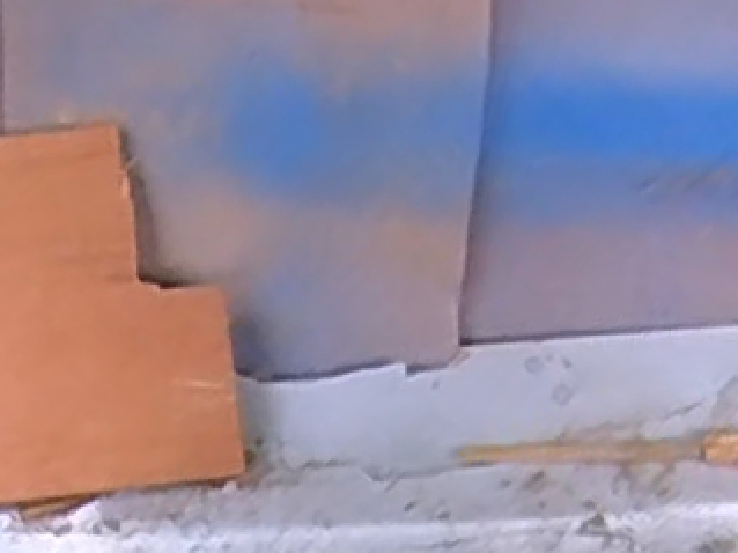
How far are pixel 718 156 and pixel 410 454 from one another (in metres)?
0.362

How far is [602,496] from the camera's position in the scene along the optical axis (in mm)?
1062

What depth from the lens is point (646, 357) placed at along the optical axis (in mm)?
1116

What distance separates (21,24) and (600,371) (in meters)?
0.555

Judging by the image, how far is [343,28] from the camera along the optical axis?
1.086 meters

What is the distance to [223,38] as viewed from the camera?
3.583ft

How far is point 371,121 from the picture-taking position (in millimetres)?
1098

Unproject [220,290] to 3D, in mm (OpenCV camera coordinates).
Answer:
(-122, 12, 1094)

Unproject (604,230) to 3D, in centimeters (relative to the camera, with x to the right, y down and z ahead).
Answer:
(19.7, -3.8, 111.7)

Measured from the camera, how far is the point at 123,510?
1042 mm

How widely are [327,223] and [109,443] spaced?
25.4 cm

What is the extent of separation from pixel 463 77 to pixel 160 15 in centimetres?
24.9

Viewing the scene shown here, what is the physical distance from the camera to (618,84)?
1.108 metres

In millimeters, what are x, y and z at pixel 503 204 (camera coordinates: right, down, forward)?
(111, -58, 1111)

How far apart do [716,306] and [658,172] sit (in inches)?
4.90

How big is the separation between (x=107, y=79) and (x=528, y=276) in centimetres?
38.3

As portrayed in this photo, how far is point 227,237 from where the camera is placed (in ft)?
3.665

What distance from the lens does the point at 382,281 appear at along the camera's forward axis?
3.656 feet
